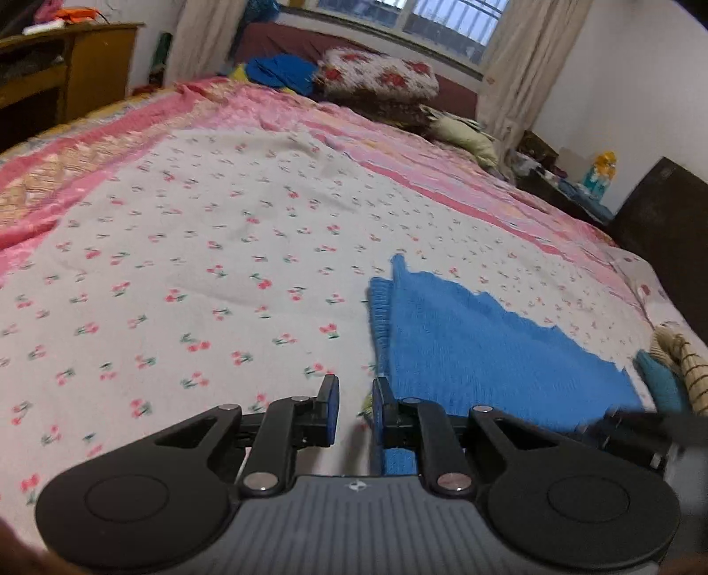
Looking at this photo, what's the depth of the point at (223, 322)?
I'd estimate 20.7cm.
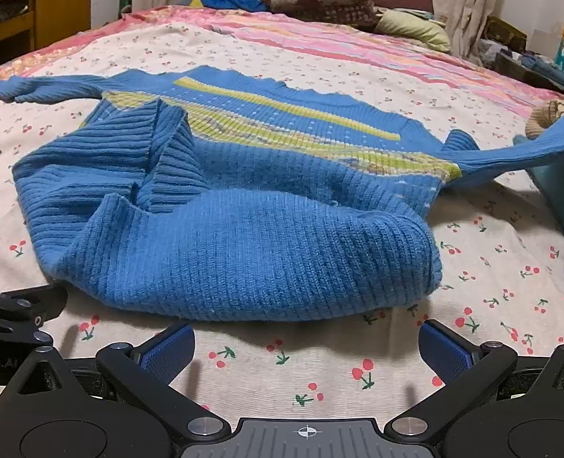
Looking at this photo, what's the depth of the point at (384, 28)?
I'd estimate 151.7cm.
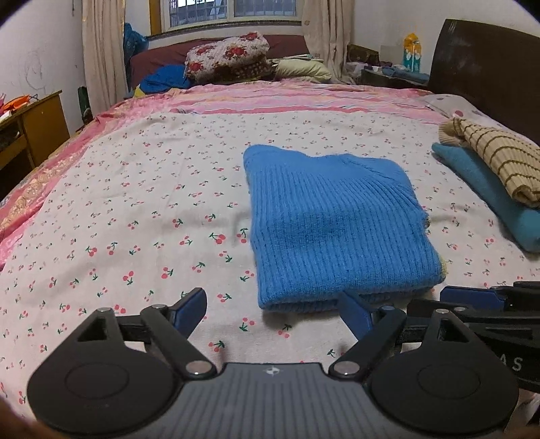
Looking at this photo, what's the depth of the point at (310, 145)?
I'd estimate 46.8cm.
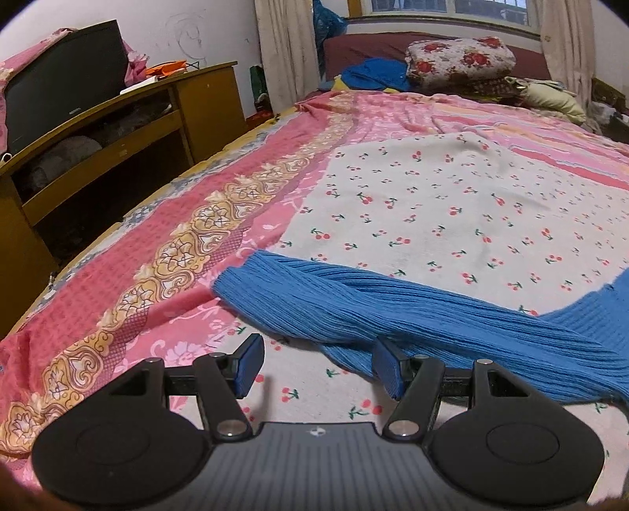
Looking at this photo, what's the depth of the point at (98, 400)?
I'd estimate 5.9cm.
